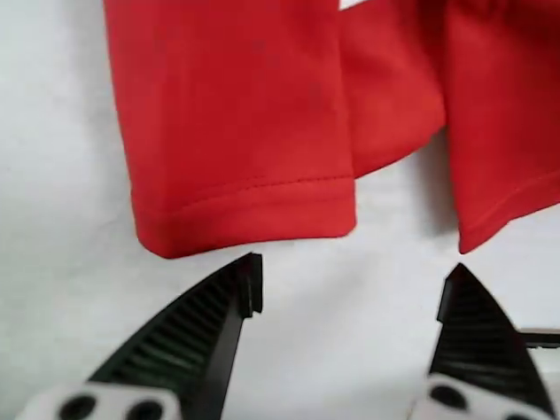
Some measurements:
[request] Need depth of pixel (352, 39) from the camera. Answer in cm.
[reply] Estimated at 12.5 centimeters.
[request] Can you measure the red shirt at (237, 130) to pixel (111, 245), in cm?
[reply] ~7.0 centimeters
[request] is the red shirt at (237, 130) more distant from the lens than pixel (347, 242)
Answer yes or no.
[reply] No.
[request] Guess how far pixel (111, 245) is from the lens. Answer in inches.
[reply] It's 6.1 inches away.
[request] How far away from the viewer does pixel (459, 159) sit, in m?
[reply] Somewhere near 0.148 meters.
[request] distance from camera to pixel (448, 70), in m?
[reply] Somewhere near 0.132 meters.
